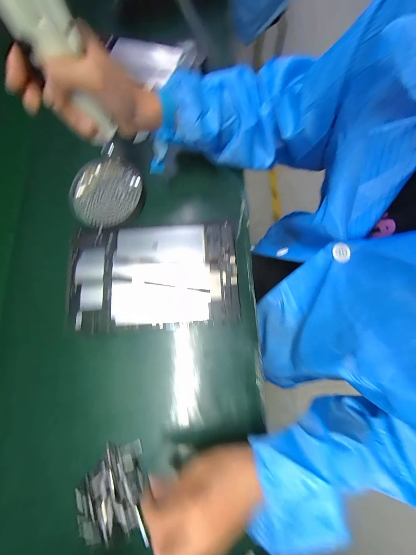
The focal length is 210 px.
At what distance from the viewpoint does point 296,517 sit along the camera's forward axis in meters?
0.219

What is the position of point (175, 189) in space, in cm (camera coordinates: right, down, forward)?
(-6.1, -16.6, 40.5)

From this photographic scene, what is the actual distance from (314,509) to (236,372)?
153 millimetres

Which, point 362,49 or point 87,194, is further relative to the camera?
point 87,194

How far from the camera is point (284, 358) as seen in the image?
358 millimetres

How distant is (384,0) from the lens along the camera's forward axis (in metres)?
0.197

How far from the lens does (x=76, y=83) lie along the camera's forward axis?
0.653ft

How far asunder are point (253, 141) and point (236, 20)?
2.056ft

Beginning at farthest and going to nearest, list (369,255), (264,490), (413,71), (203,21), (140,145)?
(203,21)
(140,145)
(264,490)
(369,255)
(413,71)

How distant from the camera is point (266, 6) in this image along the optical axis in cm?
72.9

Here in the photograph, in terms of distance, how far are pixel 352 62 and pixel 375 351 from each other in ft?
0.959

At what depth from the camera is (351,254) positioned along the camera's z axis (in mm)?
220

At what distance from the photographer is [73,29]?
0.181 m

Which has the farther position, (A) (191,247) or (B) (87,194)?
(B) (87,194)

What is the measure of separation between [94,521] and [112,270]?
314 mm

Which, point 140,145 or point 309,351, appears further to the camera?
point 140,145

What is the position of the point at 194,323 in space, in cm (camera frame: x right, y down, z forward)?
(-1.8, 6.5, 30.1)

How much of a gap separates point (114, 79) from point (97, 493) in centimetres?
48.1

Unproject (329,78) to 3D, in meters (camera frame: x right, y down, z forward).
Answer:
(0.142, -0.234, 0.251)

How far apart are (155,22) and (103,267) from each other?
593 mm

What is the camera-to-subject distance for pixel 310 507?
215mm

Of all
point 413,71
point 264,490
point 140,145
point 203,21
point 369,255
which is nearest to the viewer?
point 413,71

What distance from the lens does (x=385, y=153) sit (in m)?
0.164
